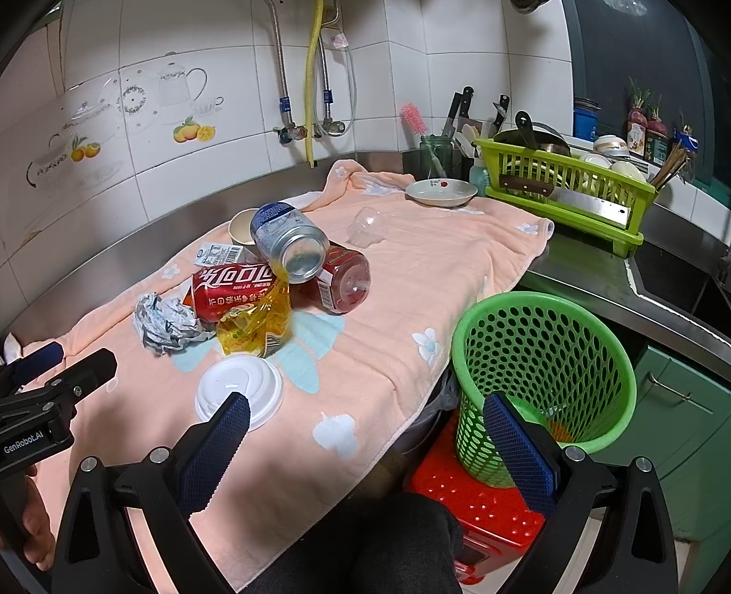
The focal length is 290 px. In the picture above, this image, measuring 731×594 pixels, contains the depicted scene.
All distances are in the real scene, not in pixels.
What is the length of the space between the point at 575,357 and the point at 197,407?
0.53m

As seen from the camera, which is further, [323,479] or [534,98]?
[534,98]

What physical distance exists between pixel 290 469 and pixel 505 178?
63.0 centimetres

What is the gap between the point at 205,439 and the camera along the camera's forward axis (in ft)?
0.24

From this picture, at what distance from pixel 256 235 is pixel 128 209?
1.229 ft

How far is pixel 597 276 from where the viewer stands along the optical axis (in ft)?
1.28

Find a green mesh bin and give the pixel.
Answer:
(543,369)

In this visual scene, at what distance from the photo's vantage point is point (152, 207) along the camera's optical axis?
452 millimetres

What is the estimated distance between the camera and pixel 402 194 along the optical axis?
0.70m

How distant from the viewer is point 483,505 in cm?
36.4

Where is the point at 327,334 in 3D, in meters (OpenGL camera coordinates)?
(-0.041, -0.041, -0.315)

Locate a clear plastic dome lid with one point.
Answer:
[370, 226]

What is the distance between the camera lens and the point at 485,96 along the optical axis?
0.69m

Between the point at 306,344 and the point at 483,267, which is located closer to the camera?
the point at 306,344

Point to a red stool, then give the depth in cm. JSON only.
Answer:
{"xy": [483, 506], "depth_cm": 36.3}

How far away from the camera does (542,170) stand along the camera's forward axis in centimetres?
48.7

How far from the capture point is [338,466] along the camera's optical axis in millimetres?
206

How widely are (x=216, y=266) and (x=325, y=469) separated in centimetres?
24.4

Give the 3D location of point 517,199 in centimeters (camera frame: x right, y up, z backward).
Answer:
(33.1, 21.8, -54.7)
